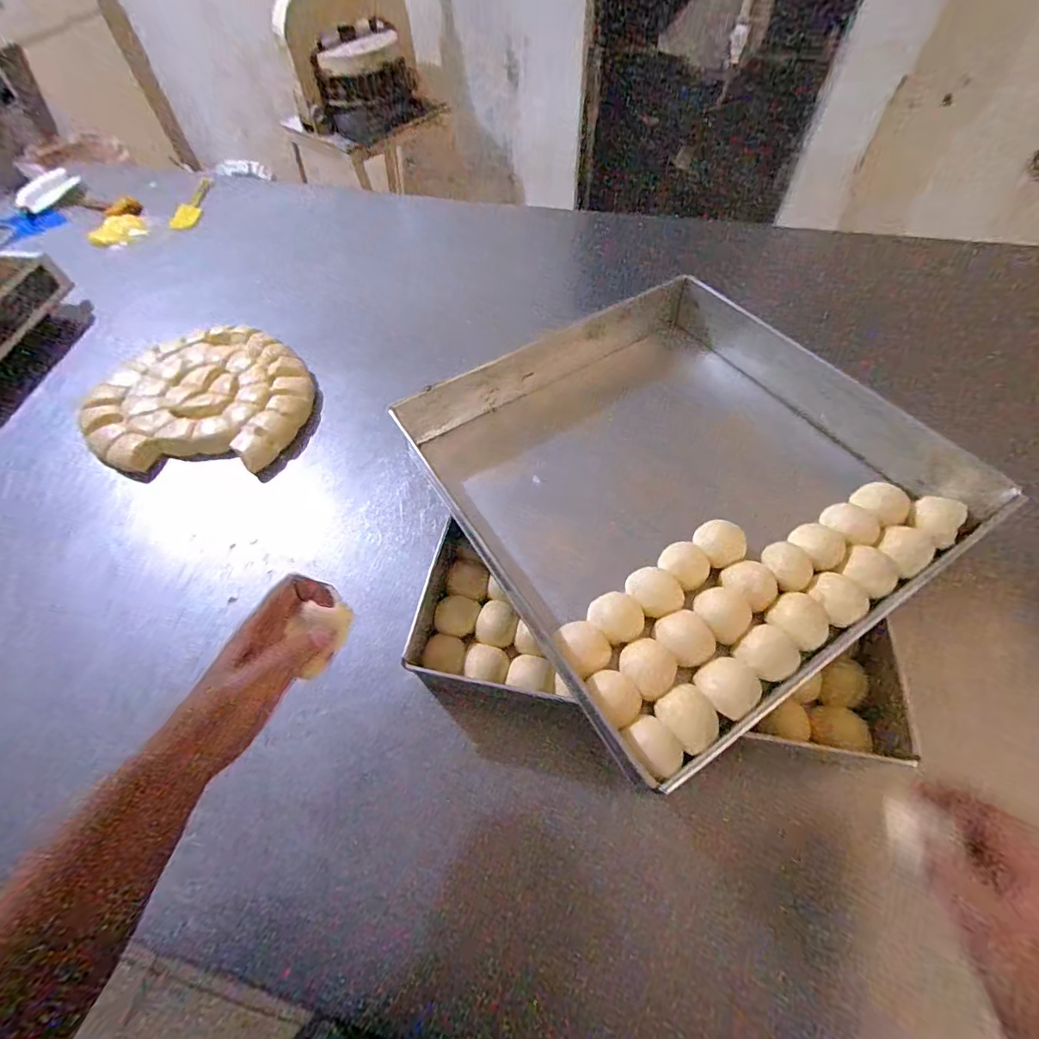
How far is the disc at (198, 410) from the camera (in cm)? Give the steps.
Edge pixels: (81, 407), (317, 401)
Actual size ≈ 32.0 cm
Apparent size = √((317 - 81)² + (407 - 401)²) = 236 px
Focal length ≈ 490 px
Distance from the camera = focal length · actual size / apparent size = 490 · 32.0 / 236 = 66.4 cm
